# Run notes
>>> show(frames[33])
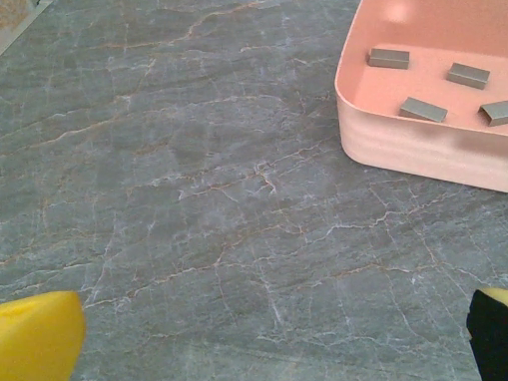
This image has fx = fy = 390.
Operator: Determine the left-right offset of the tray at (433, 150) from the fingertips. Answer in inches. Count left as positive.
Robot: -2.9
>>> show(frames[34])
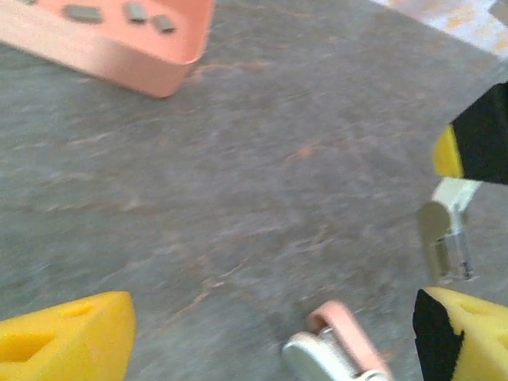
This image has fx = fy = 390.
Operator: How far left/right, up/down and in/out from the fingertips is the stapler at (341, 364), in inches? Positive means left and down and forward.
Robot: -1.5, 4.8, 3.1
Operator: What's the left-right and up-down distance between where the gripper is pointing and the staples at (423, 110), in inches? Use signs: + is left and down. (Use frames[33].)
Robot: -3.4, -0.1
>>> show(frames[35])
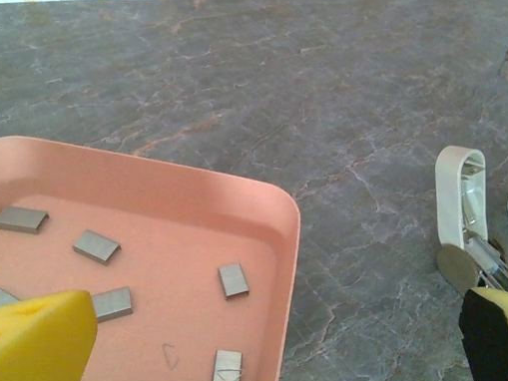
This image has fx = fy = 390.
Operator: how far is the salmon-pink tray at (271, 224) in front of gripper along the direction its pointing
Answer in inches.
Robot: 4.6
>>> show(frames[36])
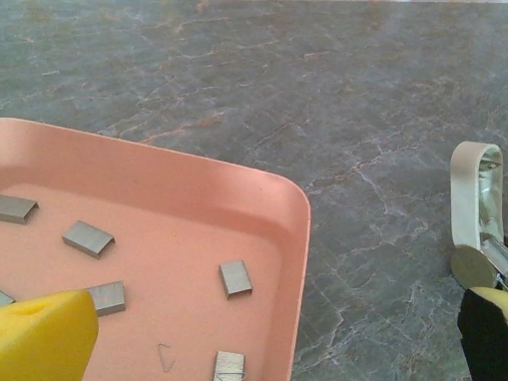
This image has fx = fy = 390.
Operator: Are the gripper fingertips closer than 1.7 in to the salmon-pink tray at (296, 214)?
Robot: nope
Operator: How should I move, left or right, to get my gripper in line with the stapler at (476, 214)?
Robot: right
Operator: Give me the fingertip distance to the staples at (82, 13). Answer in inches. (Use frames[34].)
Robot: 11.6
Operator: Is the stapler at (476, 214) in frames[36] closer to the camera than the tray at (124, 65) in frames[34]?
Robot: yep
